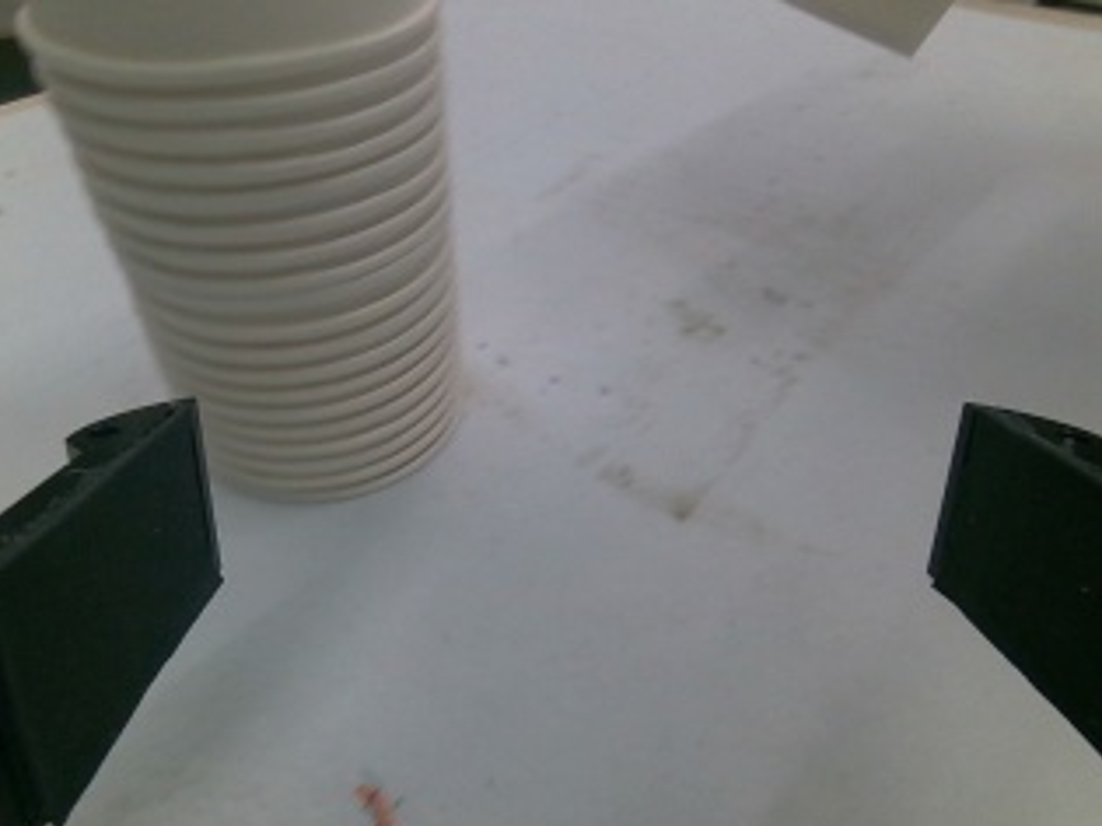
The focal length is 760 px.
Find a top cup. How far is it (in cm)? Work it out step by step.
Location: (197, 43)
Edges: (26, 45), (411, 45)
Apparent size = 411 − 26 = 385 px
Real size ≈ 6.2 cm
Depth = focal length × real size / apparent size = 760 × 6.2 / 385 = 12.2 cm
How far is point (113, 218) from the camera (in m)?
0.142
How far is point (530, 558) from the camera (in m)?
0.169
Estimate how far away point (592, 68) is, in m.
0.397
